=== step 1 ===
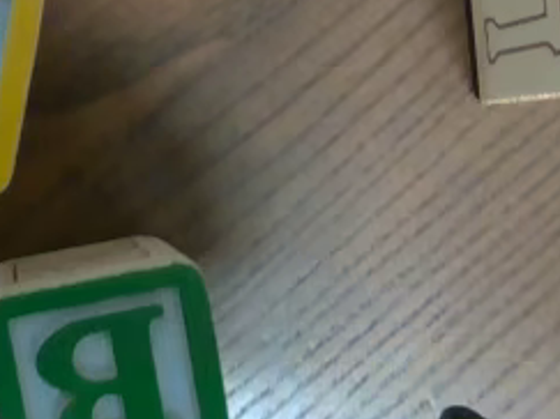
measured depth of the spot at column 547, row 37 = 12.5 centimetres.
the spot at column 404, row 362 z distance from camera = 14.5 centimetres.
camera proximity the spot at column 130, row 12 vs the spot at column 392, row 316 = The spot at column 130, row 12.
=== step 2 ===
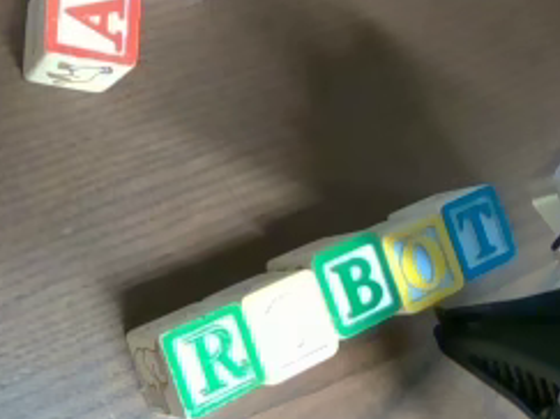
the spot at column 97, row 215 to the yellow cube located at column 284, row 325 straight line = 7.2 centimetres.
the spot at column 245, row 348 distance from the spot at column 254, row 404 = 4.2 centimetres.
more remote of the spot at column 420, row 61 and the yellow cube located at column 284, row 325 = The spot at column 420, row 61.
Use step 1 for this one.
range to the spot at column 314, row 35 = 13.4 centimetres.
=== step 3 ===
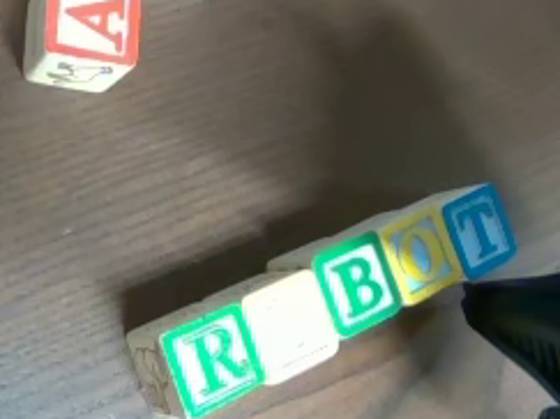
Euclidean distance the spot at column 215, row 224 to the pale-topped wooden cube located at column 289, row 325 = 4.8 centimetres.
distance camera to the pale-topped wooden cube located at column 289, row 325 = 24.8 centimetres.
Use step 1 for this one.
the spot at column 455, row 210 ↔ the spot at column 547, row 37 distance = 3.6 centimetres.
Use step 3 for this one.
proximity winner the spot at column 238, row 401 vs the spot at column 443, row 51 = The spot at column 238, row 401.
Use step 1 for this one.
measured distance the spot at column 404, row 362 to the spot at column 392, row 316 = 0.9 centimetres.
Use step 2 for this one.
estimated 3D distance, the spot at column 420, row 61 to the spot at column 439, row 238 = 9.0 centimetres.
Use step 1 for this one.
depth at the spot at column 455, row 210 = 14.6 centimetres.
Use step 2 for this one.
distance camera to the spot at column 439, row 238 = 28.7 centimetres.
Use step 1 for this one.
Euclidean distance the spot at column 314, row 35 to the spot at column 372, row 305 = 5.0 centimetres.
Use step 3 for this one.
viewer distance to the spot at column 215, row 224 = 27.3 centimetres.
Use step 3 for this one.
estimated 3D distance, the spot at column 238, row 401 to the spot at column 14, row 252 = 9.5 centimetres.
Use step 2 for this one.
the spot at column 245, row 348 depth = 23.9 centimetres.
